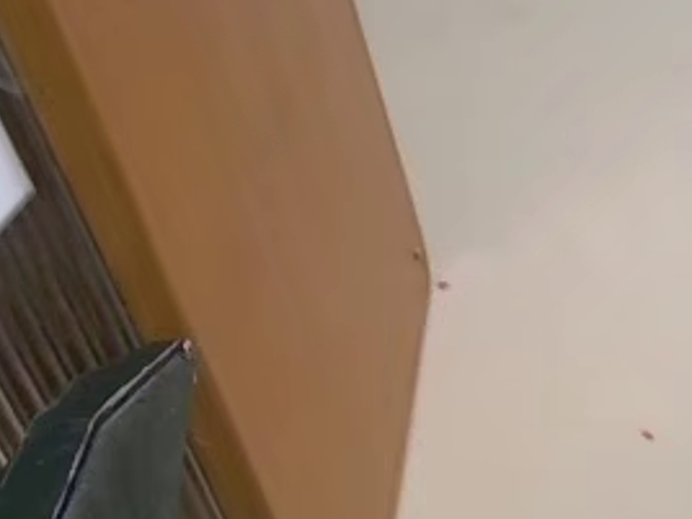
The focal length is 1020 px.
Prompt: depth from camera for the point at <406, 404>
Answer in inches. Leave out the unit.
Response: 10.8

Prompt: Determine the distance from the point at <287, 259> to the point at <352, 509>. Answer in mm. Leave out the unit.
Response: 57

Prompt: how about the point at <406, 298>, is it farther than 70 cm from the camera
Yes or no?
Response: No.

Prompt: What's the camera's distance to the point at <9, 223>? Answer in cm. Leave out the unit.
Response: 15.6

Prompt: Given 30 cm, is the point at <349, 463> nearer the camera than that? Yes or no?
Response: Yes.

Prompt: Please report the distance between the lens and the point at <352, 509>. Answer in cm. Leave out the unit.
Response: 21.9

